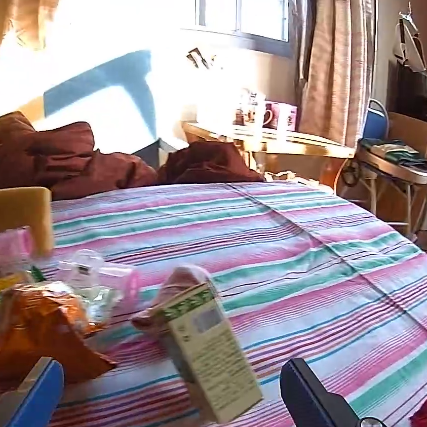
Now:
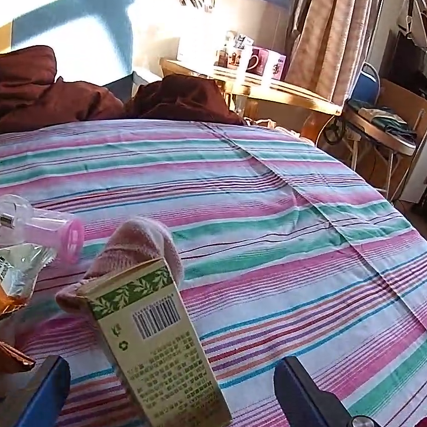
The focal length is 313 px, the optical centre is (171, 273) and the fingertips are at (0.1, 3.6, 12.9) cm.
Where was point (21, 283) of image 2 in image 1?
[99, 314]
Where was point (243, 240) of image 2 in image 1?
[269, 279]
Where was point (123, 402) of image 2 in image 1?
[182, 398]
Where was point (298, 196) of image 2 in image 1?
[313, 239]
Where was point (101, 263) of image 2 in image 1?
[161, 297]
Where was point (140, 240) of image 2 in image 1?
[189, 279]
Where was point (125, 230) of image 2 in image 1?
[176, 272]
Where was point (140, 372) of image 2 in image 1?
[198, 356]
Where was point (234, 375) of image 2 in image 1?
[265, 377]
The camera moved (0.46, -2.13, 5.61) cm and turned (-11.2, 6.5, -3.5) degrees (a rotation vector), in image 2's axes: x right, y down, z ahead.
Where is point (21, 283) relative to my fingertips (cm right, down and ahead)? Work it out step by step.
Same point in image 1: (99, 314)
Lens distortion: too large to triangulate
Depth: about 14.5 cm
Right of the camera: about -7.6 cm
Down from the camera: about 0.5 cm
From the fingertips = (right, down, depth) - fingertips = (-7.6, 0.5, 14.5) - (0.1, 3.6, 12.9) = (-7.7, -3.1, 1.6) cm
Between the fingers? no
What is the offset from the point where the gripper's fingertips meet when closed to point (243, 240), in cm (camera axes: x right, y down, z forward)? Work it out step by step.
Same point in image 1: (269, 279)
Lens distortion: too large to triangulate
Depth: about 24.8 cm
Right of the camera: about 5.9 cm
Down from the camera: about -2.7 cm
From the fingertips = (right, down, depth) - fingertips = (5.9, -2.7, 24.8) - (0.1, 3.6, 12.9) = (5.8, -6.3, 11.9) cm
Between the fingers? no
